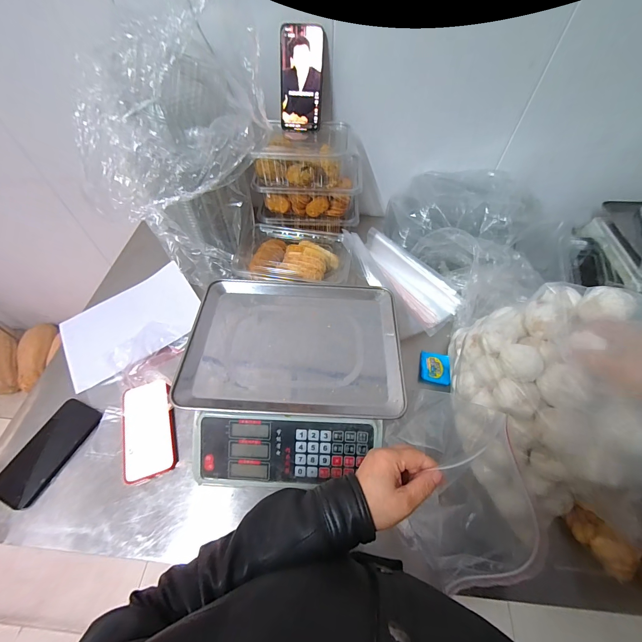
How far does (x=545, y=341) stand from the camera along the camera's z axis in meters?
0.38

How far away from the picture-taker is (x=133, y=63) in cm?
43.4

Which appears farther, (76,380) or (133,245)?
(133,245)

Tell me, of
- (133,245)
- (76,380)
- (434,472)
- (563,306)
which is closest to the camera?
(434,472)

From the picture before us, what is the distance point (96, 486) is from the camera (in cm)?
47.6

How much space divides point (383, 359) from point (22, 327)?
1.68 m

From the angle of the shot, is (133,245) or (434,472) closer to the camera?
(434,472)

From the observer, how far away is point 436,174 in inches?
28.75

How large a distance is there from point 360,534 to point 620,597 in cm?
43.7

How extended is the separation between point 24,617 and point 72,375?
0.97 m

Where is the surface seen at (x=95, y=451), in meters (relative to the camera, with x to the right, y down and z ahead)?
(-0.371, 0.215, 0.504)

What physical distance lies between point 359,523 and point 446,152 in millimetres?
793

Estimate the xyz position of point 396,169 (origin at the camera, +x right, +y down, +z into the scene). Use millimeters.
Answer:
(190, -385, 776)

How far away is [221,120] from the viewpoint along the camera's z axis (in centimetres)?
47.6

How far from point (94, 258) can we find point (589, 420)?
1758 mm

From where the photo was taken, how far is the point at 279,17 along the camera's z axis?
54.2 centimetres

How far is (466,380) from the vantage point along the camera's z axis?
0.45 meters

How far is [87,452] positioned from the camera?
502mm

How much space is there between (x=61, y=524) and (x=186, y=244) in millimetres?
508

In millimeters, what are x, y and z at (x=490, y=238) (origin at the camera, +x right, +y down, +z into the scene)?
(354, -173, 639)

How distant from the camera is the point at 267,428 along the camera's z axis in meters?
0.45

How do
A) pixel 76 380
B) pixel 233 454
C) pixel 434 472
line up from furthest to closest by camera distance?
pixel 76 380 > pixel 233 454 > pixel 434 472

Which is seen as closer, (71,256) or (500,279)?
(500,279)
